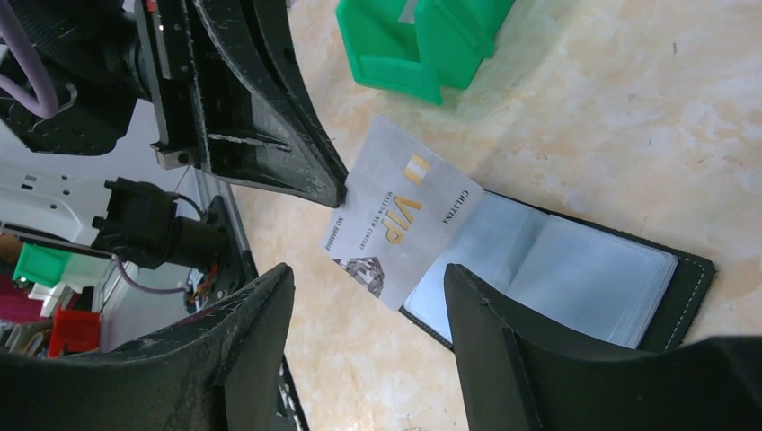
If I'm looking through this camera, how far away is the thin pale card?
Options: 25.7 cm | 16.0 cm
16.0 cm
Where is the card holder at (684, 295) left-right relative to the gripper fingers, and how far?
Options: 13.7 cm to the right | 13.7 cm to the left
13.7 cm to the right
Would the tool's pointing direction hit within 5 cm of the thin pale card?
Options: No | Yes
Yes
